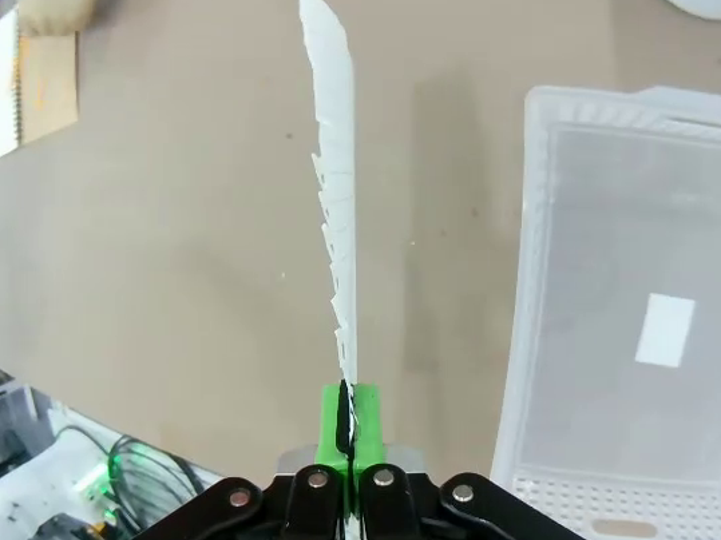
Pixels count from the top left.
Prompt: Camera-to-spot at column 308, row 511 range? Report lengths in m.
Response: 0.087 m

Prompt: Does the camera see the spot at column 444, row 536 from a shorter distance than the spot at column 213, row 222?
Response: yes

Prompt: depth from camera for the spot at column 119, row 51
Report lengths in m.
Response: 0.420 m

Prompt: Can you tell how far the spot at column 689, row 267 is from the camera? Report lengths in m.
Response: 0.278 m

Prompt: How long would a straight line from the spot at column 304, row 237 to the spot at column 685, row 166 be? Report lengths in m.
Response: 0.287 m

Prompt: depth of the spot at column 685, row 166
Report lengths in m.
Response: 0.267 m

